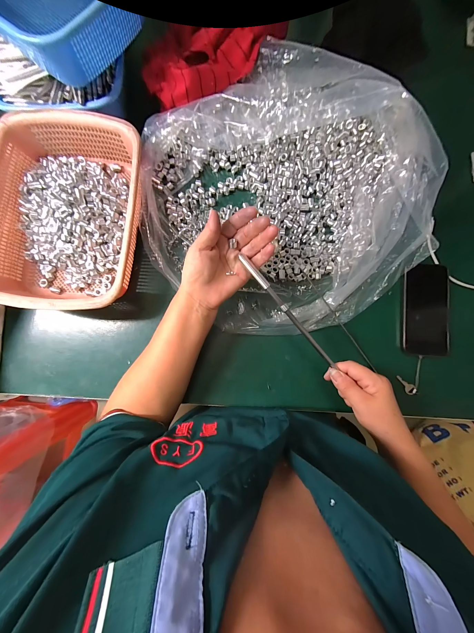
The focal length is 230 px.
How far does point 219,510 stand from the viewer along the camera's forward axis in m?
0.151

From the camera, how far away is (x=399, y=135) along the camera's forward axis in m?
0.359

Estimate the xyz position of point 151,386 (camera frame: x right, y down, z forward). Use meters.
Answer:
(-0.113, 0.092, 0.303)

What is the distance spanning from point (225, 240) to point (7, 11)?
0.445 meters

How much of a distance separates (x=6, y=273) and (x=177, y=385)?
320 mm

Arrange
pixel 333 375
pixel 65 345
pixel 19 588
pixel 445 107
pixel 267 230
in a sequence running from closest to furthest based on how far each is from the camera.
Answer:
pixel 19 588 < pixel 267 230 < pixel 333 375 < pixel 65 345 < pixel 445 107

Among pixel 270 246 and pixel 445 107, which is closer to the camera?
pixel 270 246

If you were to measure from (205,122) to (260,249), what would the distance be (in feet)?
0.864

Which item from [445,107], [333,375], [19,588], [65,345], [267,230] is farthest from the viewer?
[445,107]

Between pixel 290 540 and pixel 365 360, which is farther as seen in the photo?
pixel 365 360

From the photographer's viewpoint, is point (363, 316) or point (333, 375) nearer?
point (333, 375)

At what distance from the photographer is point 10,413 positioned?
32.38 inches

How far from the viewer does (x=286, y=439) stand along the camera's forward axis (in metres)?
0.216

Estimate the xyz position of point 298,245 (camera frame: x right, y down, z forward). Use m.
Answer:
(0.109, -0.126, 0.407)

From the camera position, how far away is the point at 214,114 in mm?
391

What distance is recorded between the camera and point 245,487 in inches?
6.56

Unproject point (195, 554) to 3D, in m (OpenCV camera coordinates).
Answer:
(-0.024, 0.136, 0.131)

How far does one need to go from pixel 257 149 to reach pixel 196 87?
0.419 ft

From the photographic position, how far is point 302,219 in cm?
40.8

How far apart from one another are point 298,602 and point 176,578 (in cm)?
6.9

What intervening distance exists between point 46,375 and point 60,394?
0.040 metres

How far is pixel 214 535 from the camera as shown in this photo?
0.141m

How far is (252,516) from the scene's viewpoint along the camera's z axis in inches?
6.34
